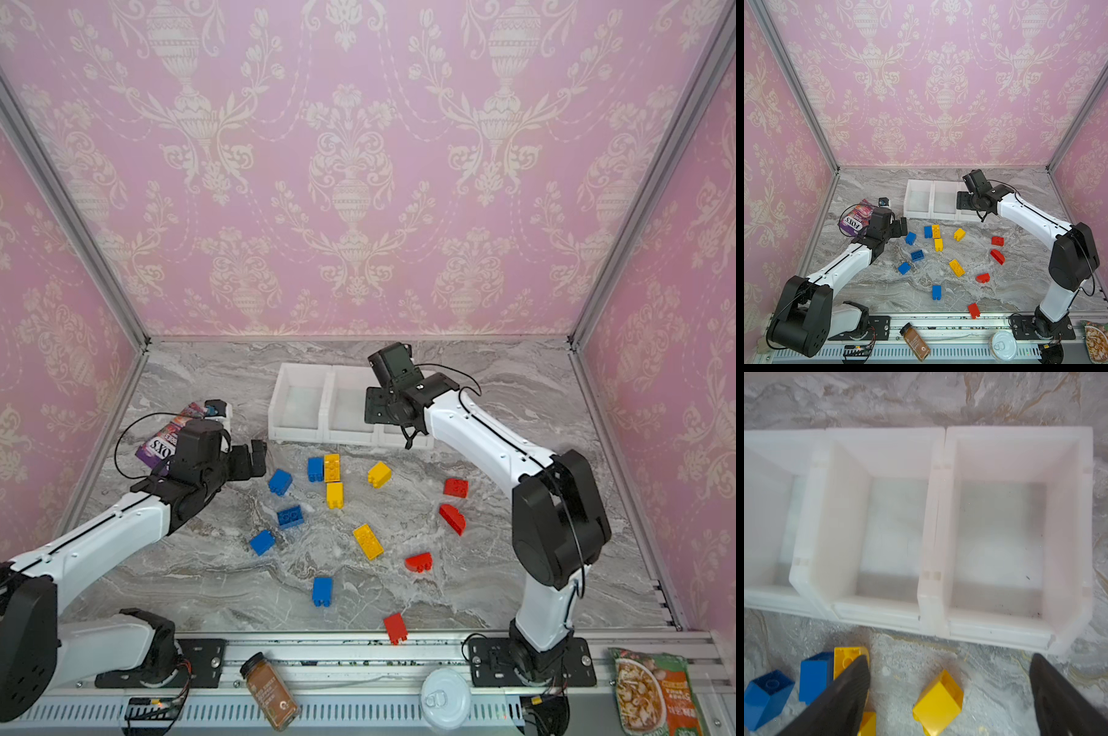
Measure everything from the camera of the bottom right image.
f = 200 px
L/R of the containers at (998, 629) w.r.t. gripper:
right
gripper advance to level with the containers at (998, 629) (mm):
75
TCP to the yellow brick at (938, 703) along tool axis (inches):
2
